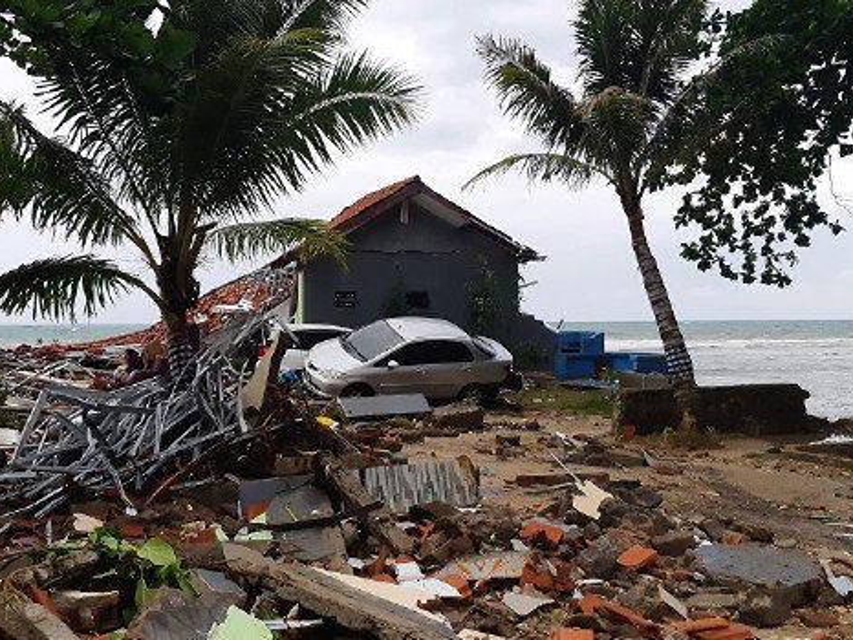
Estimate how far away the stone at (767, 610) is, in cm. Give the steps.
Edges: (737, 610), (791, 610)
Real size ≈ 30.3 cm
Size in pixels = 791 − 737 = 54 px
Focal length ≈ 930 px
Depth = focal length × real size / size in pixels = 930 × 30.3 / 54 = 521.8 cm
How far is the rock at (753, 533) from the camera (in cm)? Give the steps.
Edges: (733, 530), (774, 534)
Real size ≈ 30.5 cm
Size in pixels = √((774 − 733)² + (534 − 530)²) = 41 px
Depth = focal length × real size / size in pixels = 930 × 30.5 / 41 = 691.8 cm
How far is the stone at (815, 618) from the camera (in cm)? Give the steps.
Edges: (796, 617), (839, 620)
Real size ≈ 23.8 cm
Size in pixels = √((839 − 796)² + (620 − 617)²) = 43 px
Depth = focal length × real size / size in pixels = 930 × 23.8 / 43 = 514.7 cm
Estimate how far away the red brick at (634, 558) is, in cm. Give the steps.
Edges: (620, 553), (654, 561)
Real size ≈ 21.7 cm
Size in pixels = √((654 − 620)² + (561 − 553)²) = 35 px
Depth = focal length × real size / size in pixels = 930 × 21.7 / 35 = 576.6 cm
